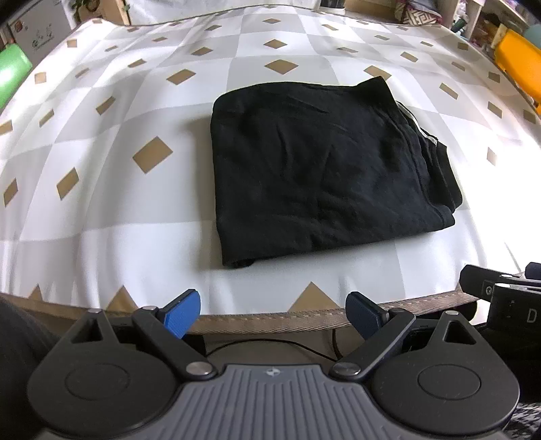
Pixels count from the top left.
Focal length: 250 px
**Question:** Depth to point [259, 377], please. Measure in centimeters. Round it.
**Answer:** 6 cm

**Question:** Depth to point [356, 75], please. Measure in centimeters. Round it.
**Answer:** 34 cm

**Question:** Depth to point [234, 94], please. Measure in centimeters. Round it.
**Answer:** 26 cm

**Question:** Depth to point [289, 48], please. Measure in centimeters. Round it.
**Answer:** 44 cm

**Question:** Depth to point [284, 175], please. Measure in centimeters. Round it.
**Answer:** 23 cm

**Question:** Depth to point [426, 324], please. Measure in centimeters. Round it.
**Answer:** 8 cm

